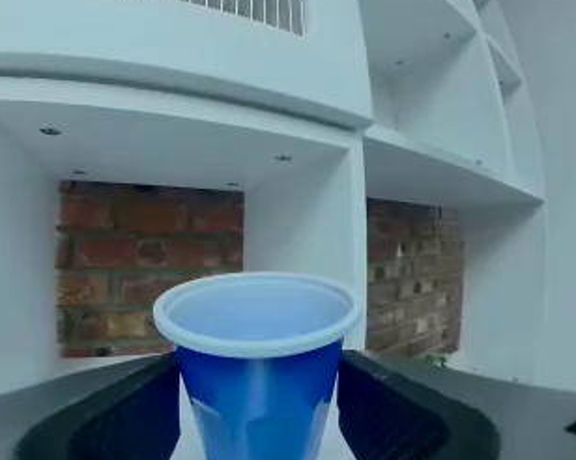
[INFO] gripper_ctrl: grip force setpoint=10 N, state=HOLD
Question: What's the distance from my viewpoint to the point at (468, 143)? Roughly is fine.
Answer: about 20 inches

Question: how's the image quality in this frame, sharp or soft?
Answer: It's a bit soft and low-res, with a cool bluish tint, but the main shapes are still clear.

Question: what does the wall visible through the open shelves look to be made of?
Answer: reddish-brown brick

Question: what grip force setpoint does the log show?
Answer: 10 N

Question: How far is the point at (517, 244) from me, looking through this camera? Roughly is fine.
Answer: about 26 inches

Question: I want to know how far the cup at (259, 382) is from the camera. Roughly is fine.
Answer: about 3 inches

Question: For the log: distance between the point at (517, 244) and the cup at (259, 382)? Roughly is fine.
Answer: about 34 inches

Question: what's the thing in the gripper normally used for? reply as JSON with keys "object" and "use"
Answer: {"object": "cup", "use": "holding drinks"}

